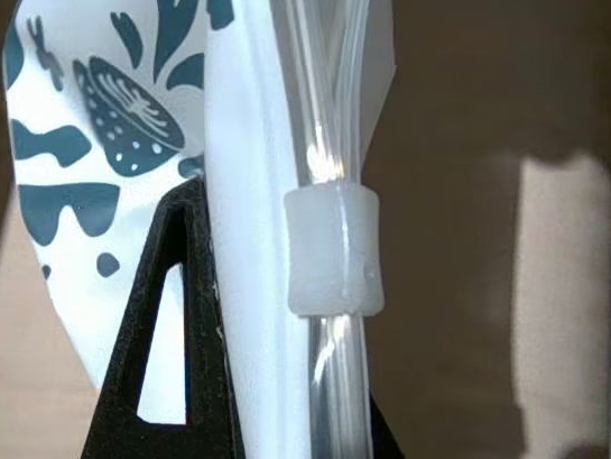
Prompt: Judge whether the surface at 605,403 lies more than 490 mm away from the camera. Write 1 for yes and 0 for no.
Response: 0

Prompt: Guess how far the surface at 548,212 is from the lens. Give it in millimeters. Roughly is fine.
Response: 227

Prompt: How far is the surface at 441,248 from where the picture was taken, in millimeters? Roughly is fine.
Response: 228

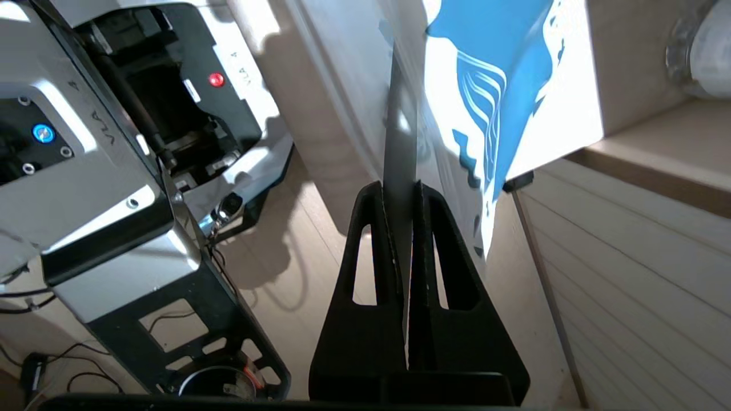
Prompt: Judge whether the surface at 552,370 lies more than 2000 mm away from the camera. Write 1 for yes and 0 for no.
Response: 0

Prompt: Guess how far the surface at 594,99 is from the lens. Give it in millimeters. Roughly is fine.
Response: 269

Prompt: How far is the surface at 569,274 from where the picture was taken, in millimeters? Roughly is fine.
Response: 1098

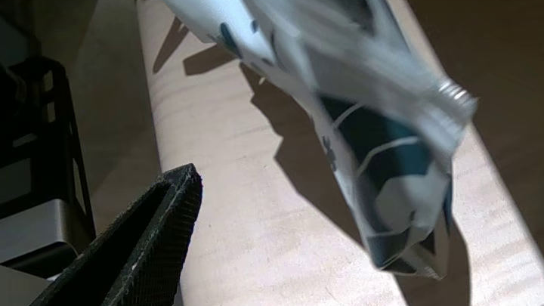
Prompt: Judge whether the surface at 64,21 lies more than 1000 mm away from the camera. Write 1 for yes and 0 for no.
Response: 1

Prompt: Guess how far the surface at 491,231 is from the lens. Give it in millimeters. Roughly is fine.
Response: 254

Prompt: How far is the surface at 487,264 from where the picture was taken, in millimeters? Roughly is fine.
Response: 247

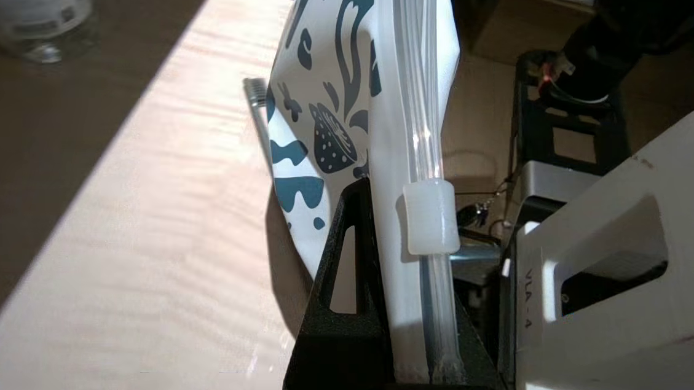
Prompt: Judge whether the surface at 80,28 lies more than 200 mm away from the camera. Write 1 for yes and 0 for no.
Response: 1

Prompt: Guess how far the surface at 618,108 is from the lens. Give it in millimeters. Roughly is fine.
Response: 561

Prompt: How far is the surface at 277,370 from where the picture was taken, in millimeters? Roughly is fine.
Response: 218

